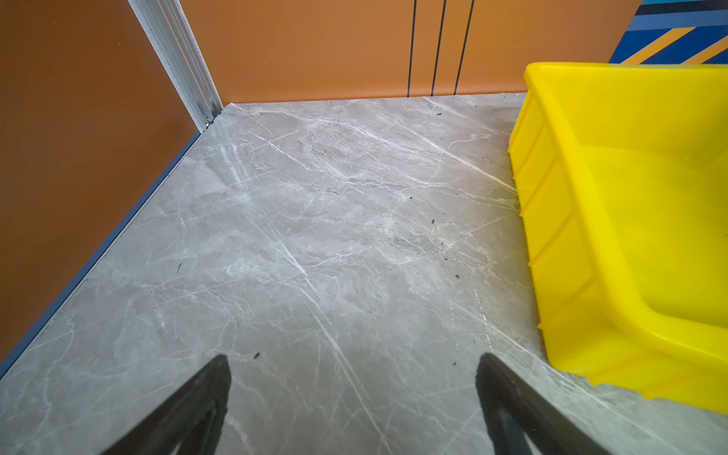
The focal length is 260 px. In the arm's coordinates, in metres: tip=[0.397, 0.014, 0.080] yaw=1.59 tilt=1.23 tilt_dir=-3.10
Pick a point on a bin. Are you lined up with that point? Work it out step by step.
Bin: at (618, 150)
Where the gripper would land if it went straight down: (363, 410)
Offset right in the image ~ 0.266 m
Offset up in the image ~ 0.197 m
Image right, in the arm's axes = (cos(yaw), sin(yaw)) = (cos(1.59), sin(1.59)) = (-0.019, 1.000)
Image up, in the arm's axes = (-sin(yaw), cos(yaw)) = (-1.000, -0.019)
Move = offset right * image right + offset up * image up = 0.266 * (-0.019, 1.000) + 0.197 * (-1.000, -0.019) = (-0.202, 0.262) m
Target = tip + move = (0.397, 0.014) + (-0.202, 0.262) = (0.195, 0.276) m
Distance to move = sqrt((-0.202)**2 + 0.262**2) = 0.331 m
Lined up (within 0.02 m)? 0.331 >= 0.02, so no
